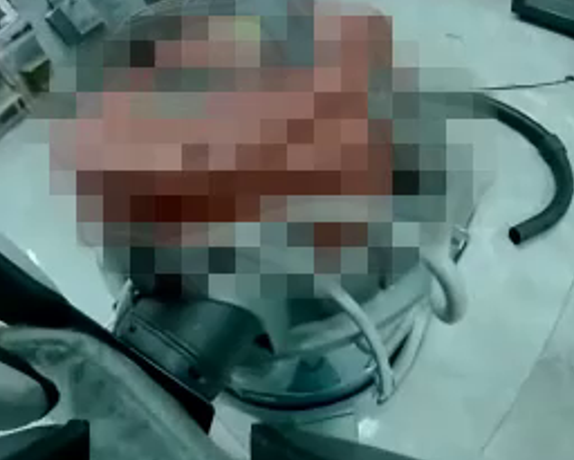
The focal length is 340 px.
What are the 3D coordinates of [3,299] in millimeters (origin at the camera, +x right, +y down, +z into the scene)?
(-117, 28, 106)

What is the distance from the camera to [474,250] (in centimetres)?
60.2

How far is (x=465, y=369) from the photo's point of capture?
0.484 m

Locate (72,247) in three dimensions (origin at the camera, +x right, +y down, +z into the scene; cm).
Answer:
(-52.9, 3.8, 72.9)

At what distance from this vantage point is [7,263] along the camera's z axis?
108 millimetres

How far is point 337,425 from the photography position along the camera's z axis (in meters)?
0.367

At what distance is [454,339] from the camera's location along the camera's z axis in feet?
1.682

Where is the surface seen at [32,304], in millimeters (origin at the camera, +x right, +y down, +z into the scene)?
(-105, 31, 112)

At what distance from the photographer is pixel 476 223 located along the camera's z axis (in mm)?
635

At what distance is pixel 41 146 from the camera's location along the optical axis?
3.658 feet

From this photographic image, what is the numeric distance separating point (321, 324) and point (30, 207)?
42.72 inches

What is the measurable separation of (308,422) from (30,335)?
0.343 meters

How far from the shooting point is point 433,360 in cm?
49.7

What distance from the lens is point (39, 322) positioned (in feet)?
0.367
